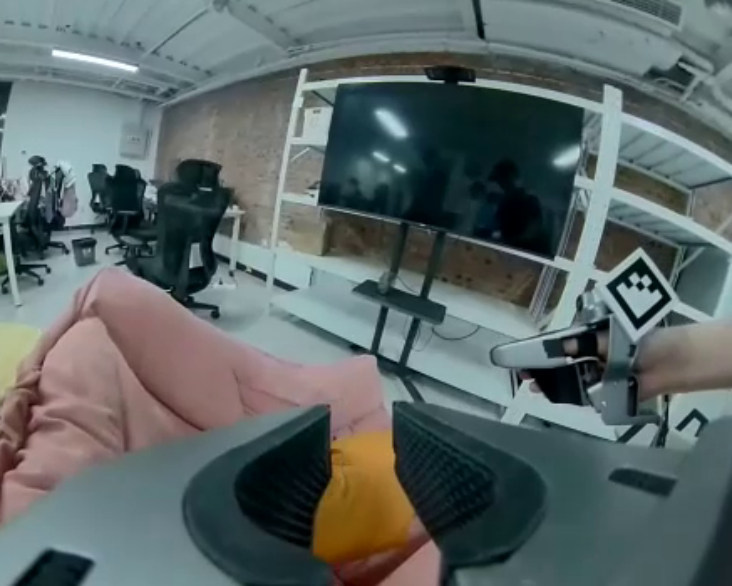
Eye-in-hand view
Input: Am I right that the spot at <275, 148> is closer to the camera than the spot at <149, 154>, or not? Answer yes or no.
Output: yes
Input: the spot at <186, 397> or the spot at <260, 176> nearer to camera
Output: the spot at <186, 397>
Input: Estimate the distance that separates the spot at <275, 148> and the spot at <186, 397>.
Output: 285 cm
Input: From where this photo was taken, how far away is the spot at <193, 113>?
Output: 296 cm
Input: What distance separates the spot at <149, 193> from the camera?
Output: 286 cm
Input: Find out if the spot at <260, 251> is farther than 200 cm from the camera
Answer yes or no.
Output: yes
